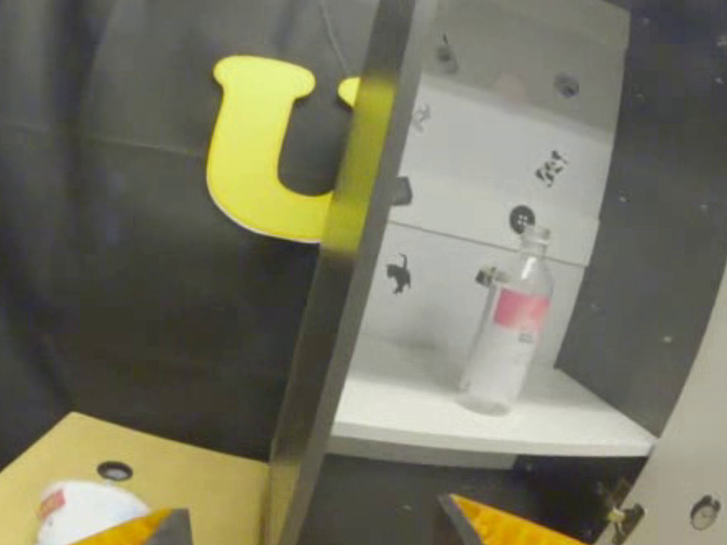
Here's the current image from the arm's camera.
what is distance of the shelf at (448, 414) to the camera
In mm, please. Estimated at 483mm.
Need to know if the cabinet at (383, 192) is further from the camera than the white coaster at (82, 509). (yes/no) No.
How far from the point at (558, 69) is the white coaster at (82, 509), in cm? 90.2cm
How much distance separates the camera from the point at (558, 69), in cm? The point at (558, 69) sits about 67.1cm away.
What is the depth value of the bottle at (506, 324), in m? The camera is 0.486m from the bottle at (506, 324).
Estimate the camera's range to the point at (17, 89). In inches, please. Maybe 28.9in.
